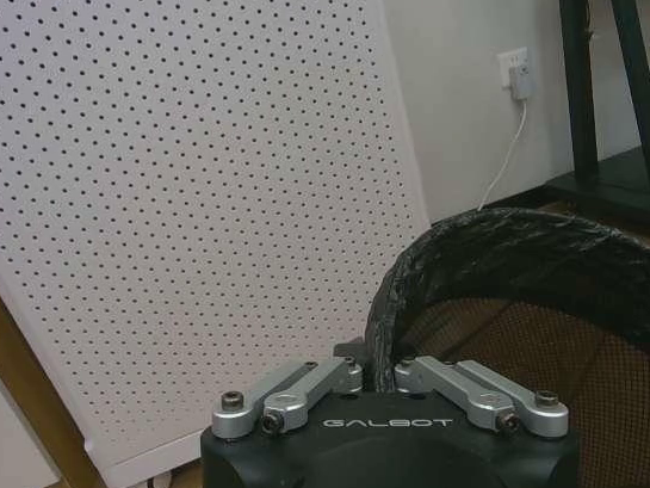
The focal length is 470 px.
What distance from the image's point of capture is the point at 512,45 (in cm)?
117.1

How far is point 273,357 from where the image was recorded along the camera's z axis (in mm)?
667

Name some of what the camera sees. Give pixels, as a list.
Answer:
- bin (538, 297)

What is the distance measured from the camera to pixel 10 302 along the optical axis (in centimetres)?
57.2

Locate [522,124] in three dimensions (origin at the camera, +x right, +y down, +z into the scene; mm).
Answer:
(535, -323, 1239)

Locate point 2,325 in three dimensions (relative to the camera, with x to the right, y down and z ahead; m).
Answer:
(-0.442, 0.112, 0.662)

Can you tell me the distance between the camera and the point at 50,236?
0.553 meters

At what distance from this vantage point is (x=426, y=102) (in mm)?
1167

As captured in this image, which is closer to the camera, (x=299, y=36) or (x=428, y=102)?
(x=299, y=36)

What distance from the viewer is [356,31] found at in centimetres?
57.2

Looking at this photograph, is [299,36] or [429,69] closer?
[299,36]

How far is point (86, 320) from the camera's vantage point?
58.9 cm

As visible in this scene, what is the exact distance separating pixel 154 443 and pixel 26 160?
401 mm

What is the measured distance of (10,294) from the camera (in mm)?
563

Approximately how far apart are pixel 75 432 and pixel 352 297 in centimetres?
48.1

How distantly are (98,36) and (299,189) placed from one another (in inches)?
10.91

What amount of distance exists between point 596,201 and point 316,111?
812 millimetres
